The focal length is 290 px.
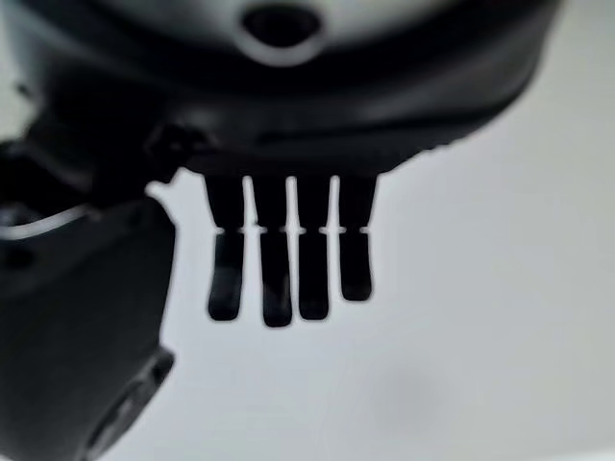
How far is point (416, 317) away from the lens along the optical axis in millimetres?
488

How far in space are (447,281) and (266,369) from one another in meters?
0.35

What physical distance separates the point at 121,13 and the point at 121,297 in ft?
0.19

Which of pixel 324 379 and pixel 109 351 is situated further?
pixel 324 379

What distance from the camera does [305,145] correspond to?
2.59 inches

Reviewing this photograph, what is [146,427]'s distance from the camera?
0.52 metres

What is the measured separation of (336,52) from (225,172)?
0.142ft

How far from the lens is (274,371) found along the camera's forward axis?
1.665ft

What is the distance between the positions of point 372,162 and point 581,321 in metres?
0.55

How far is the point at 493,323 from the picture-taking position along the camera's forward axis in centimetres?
46.1

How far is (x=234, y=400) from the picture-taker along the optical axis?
0.51 metres

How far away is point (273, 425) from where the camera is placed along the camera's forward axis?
48.1 centimetres

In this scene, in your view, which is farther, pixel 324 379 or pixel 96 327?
pixel 324 379

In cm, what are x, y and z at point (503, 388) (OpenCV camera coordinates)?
(29.2, 22.1, 43.1)

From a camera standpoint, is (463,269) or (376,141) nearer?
(376,141)

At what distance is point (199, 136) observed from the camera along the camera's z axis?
0.209 feet

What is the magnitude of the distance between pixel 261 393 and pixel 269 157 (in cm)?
52.1

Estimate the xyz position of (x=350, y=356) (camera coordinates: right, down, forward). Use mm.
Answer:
(74, 198, 490)

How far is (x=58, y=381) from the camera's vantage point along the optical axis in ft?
0.21

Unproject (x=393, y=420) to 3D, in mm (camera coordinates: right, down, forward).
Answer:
(135, 280, 450)

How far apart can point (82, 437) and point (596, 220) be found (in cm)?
64.5
